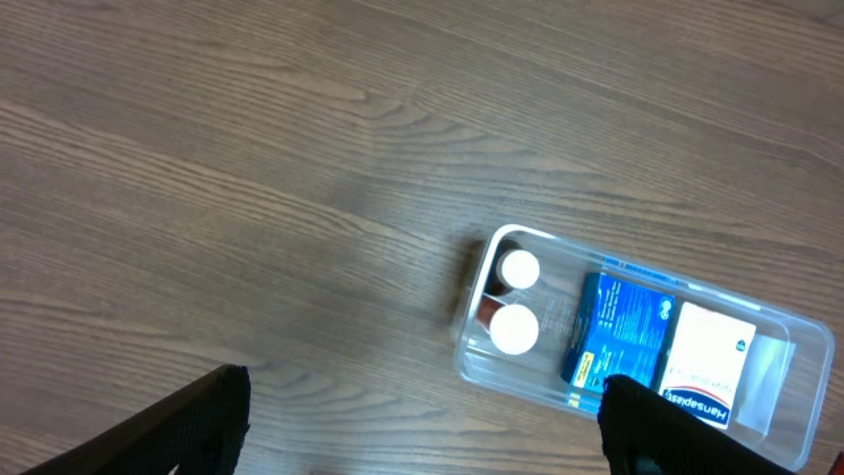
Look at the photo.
- gripper tip distance to the blue box near <625, 312> (inches): 14.8
